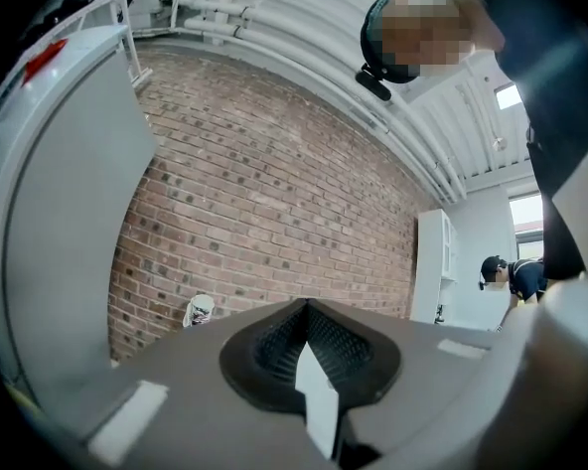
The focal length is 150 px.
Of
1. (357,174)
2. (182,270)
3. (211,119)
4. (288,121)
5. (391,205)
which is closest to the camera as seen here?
(182,270)

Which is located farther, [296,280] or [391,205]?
[391,205]

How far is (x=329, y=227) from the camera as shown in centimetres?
88.5

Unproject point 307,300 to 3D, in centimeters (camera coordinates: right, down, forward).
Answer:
(0.9, 4.8, 10.4)

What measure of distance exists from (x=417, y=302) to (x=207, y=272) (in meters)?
1.654

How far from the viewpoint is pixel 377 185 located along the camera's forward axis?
3.677 ft

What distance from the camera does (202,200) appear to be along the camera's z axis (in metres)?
0.632

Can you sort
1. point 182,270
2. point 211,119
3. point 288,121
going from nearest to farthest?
point 182,270
point 211,119
point 288,121

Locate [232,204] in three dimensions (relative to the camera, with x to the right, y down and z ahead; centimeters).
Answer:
(-29.2, -14.5, 68.6)

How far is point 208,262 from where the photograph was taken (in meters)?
0.626

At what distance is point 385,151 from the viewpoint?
1.260 metres

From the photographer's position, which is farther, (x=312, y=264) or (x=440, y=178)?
(x=440, y=178)

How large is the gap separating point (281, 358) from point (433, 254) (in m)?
1.625

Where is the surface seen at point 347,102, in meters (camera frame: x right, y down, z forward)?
(0.454, -1.166, 1.010)

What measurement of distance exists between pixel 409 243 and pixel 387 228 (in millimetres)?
412

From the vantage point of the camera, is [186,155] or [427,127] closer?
[186,155]

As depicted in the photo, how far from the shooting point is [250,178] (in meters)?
0.726

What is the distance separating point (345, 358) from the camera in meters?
0.066

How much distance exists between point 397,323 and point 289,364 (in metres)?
0.072

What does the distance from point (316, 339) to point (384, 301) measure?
1.278 m

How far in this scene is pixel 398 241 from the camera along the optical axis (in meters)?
1.172

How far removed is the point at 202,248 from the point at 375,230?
112.4cm

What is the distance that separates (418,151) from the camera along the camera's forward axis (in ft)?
3.753
